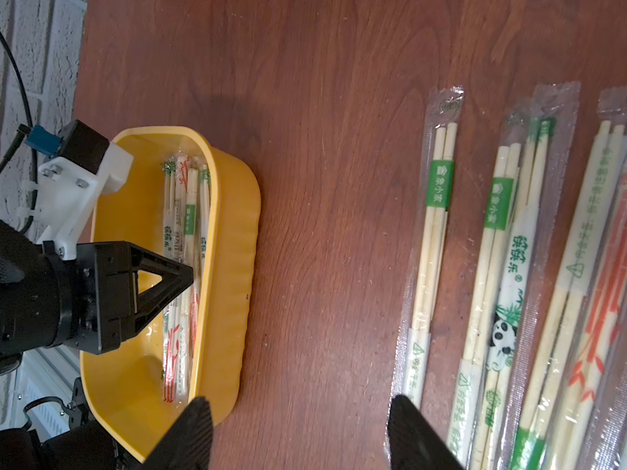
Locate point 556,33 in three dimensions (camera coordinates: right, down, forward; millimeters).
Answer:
(128, -99, 174)

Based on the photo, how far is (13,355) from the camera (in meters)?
0.199

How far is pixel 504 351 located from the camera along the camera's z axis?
0.178 meters

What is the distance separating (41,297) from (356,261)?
0.668 ft

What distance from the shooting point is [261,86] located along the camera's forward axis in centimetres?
27.4

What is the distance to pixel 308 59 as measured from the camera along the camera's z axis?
251mm

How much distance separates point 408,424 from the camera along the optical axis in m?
0.086

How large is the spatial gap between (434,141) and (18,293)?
265 mm

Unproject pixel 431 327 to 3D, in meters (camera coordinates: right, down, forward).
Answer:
(0.072, 0.053, 0.202)

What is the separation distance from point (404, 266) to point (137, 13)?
0.410m

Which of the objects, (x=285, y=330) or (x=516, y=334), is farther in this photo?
(x=285, y=330)

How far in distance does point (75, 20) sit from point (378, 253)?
61.5cm

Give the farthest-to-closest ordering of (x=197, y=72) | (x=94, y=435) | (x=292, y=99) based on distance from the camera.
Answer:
(x=94, y=435), (x=197, y=72), (x=292, y=99)

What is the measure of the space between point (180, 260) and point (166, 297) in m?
0.040

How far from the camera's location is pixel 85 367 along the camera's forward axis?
302 millimetres

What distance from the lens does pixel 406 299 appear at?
0.209 meters

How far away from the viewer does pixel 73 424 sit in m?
0.410

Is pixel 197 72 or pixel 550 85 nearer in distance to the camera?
pixel 550 85

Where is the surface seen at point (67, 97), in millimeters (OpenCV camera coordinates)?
(-405, -210, 522)

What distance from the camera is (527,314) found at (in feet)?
0.575

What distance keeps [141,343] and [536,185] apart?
37.2 centimetres

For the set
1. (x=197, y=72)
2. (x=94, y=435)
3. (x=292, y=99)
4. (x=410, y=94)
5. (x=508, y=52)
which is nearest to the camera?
(x=508, y=52)

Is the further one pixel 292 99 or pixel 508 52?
pixel 292 99
